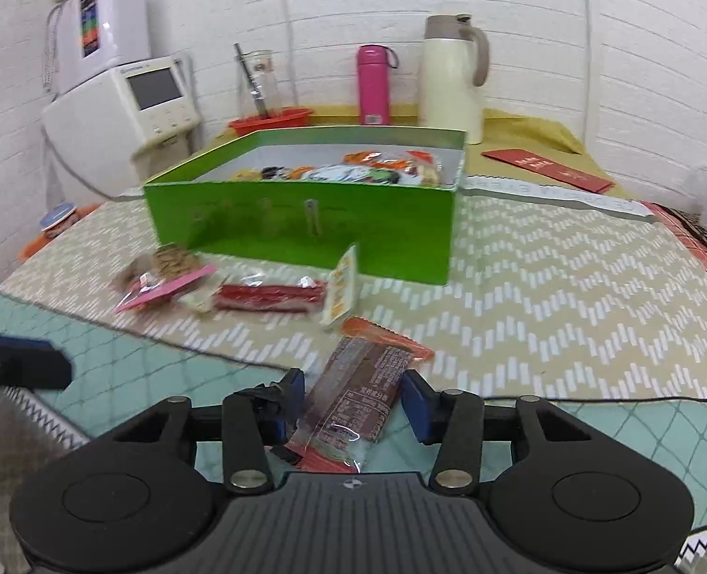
closer: the point at (428, 208) or the point at (326, 378) = The point at (326, 378)
the point at (433, 290) range from camera = 22.9 cm
camera depth of the point at (257, 443) = 6.9 cm
direct distance the point at (192, 384)–the point at (257, 443) = 12.7 cm
line length the point at (590, 234) to the point at (318, 199) = 26.0 cm
distance from the point at (433, 290) to the point at (326, 378) = 11.0 cm
the point at (590, 234) distance from lens = 28.2 cm
farther from viewpoint the point at (318, 199) vs the point at (192, 384) = The point at (318, 199)
